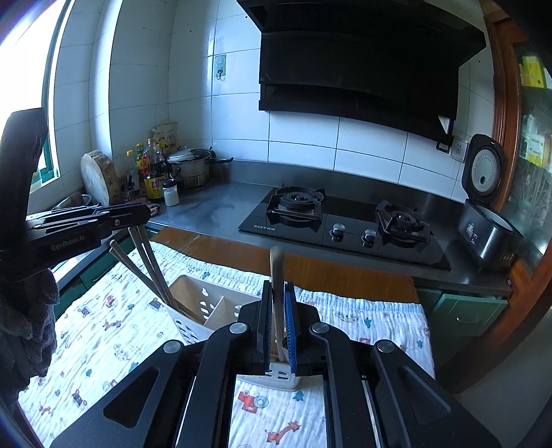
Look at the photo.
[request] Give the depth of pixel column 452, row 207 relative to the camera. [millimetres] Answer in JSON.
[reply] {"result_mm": 801}
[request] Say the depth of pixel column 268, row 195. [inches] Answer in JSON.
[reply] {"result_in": 36.4}
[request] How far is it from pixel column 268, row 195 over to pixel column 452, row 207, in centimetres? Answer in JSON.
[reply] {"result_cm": 94.9}
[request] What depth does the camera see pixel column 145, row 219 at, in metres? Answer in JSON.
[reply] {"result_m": 0.171}
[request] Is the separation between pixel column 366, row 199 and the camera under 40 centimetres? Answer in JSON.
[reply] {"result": false}
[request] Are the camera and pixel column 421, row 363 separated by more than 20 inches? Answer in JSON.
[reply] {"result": false}
